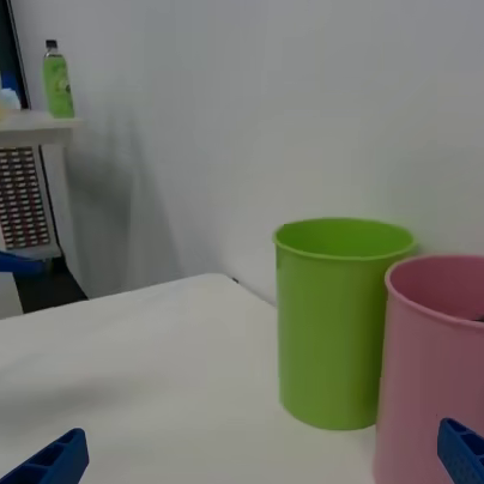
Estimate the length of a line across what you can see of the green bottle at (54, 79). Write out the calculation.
True size ≈ 6.8 cm
Edge pixels: (44, 81), (68, 77)
Size in the image = √((68 − 44)² + (81 − 77)²) = 24 px
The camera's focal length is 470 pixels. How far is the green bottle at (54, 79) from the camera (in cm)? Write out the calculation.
Distance from the camera = focal length × true size ÷ size in the image = 470 × 6.8 ÷ 24 = 133.2 cm
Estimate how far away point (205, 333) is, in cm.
80.3
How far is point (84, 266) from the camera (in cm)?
259.3
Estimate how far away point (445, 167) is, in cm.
52.0
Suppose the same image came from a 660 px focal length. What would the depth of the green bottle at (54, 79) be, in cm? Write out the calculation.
Distance from the camera = focal length × true size ÷ size in the image = 660 × 6.8 ÷ 24 = 187.0 cm
